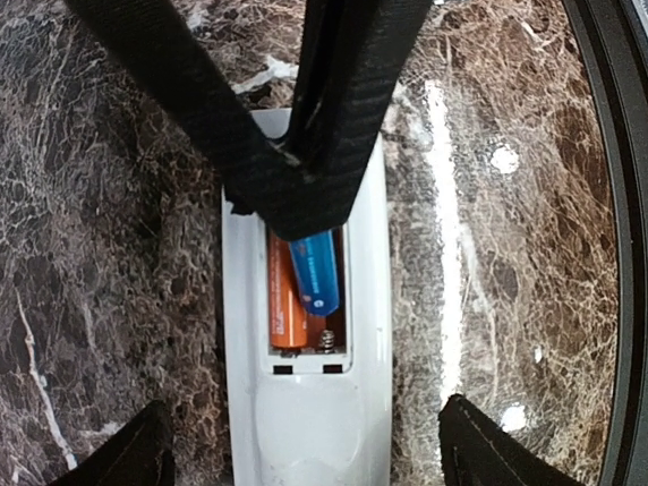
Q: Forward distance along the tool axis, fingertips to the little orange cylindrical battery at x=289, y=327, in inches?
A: 0.8 in
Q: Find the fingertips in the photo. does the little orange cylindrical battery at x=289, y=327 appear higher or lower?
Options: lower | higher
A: higher
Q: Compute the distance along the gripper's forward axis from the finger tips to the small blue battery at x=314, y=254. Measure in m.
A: 0.017 m
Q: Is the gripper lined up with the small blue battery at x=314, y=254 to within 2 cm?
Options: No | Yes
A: No
